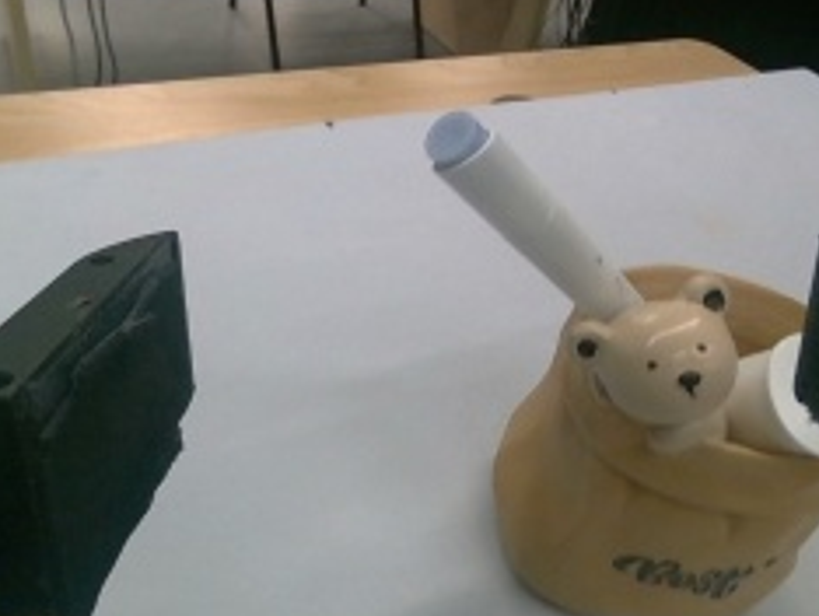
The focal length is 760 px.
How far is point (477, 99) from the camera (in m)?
0.500
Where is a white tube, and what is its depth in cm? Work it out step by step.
Position in the image: (481, 166)
Edges: (510, 239), (552, 197)
Apparent span = √((552 − 510)² + (239 − 197)²) = 59 px
Physical span ≈ 1.1 cm
Depth = focal length × physical span / apparent span = 760 × 1.1 / 59 = 14.2 cm
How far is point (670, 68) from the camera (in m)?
0.593
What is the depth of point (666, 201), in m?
0.399
